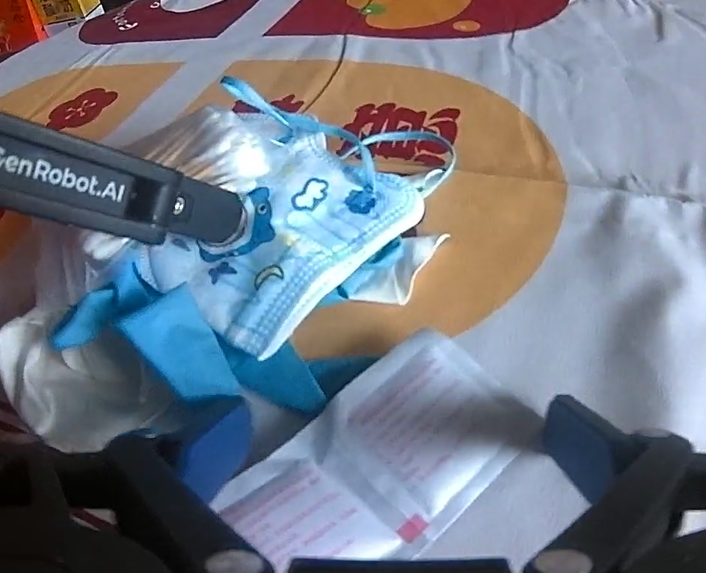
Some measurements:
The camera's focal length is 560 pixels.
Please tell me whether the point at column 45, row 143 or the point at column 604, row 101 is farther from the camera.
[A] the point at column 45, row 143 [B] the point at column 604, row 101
[B]
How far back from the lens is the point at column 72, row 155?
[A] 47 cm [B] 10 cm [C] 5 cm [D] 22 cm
[B]
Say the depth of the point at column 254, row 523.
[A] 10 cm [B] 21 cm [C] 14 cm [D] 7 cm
[C]
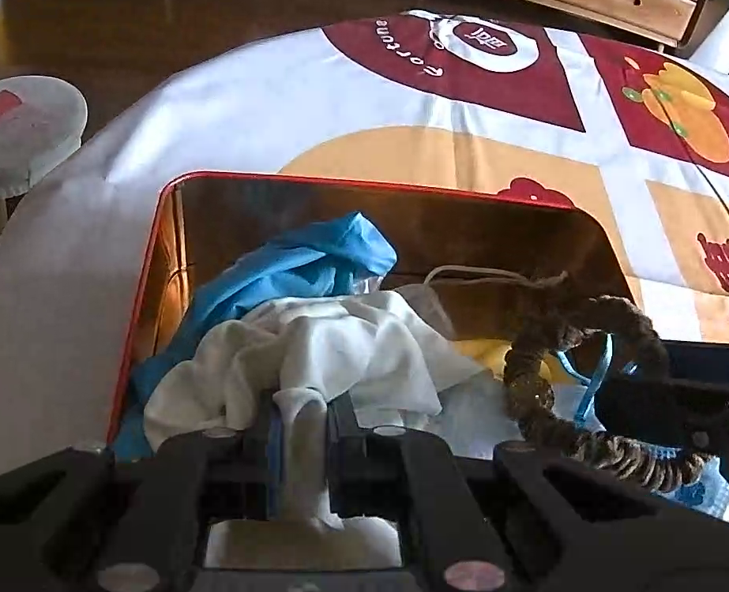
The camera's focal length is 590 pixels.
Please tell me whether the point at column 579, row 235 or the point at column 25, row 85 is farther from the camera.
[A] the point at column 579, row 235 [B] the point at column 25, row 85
[B]
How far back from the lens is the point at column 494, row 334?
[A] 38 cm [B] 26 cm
[B]
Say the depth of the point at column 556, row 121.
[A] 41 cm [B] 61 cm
[A]
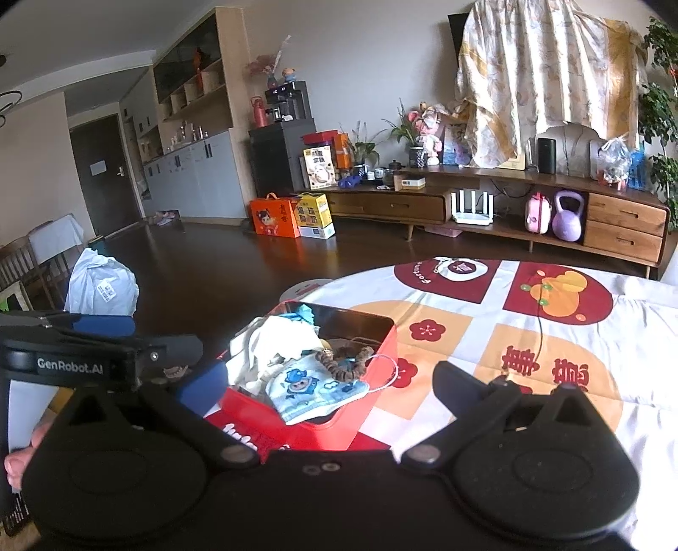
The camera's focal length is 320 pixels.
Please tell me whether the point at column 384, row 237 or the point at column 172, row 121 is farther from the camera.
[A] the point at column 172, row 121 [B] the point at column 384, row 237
[A]
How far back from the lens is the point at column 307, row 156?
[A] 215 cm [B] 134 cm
[A]
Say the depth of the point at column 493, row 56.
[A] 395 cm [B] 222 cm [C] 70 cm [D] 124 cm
[D]
